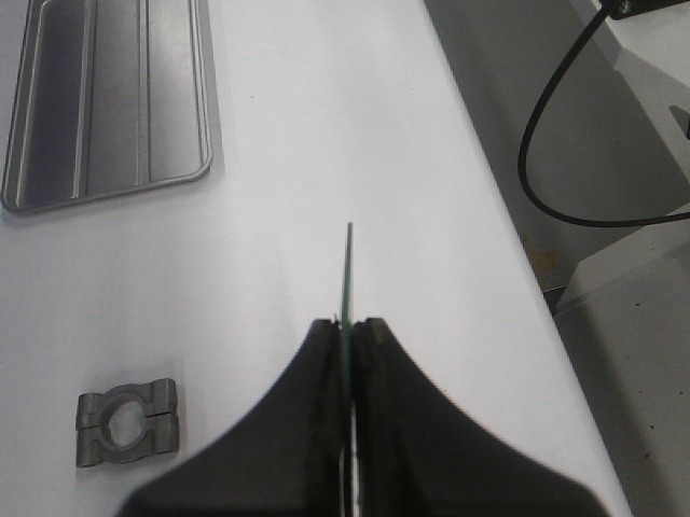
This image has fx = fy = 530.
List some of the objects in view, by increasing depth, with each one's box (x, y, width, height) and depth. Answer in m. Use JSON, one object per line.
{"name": "gray metal clamp", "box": [77, 378, 102, 89], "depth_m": 0.288}
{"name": "gray divided tray", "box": [2, 0, 210, 211], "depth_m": 0.404}

